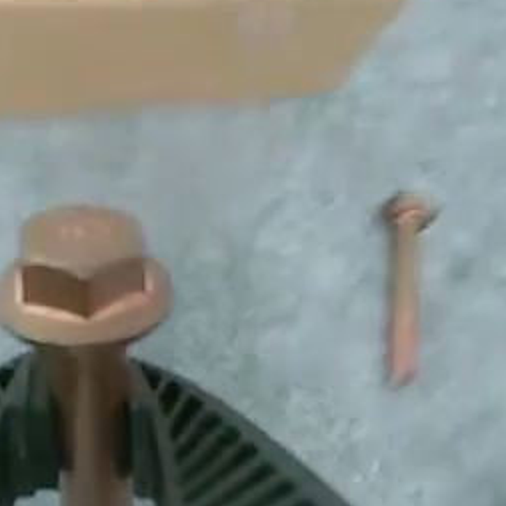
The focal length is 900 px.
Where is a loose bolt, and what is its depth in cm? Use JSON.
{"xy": [403, 289], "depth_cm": 35.1}
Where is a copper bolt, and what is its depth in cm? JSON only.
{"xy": [85, 409], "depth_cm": 11.2}
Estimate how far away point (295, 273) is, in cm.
34.6
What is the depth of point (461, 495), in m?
0.32
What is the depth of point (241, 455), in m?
0.10
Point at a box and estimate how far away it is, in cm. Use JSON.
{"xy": [125, 47], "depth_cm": 32.8}
